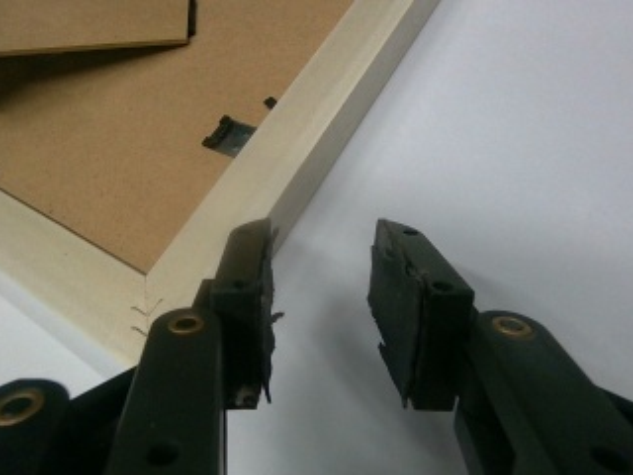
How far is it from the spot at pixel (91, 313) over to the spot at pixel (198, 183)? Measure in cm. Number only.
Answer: 5.0
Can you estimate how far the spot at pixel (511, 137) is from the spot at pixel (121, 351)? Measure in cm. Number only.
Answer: 13.5
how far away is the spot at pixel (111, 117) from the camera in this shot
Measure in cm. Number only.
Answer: 16.8
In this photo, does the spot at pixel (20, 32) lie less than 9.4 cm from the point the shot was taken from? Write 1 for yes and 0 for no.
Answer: 0
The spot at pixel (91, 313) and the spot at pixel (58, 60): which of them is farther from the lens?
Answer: spot at pixel (58, 60)
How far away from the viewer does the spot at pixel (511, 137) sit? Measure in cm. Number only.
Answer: 14.8
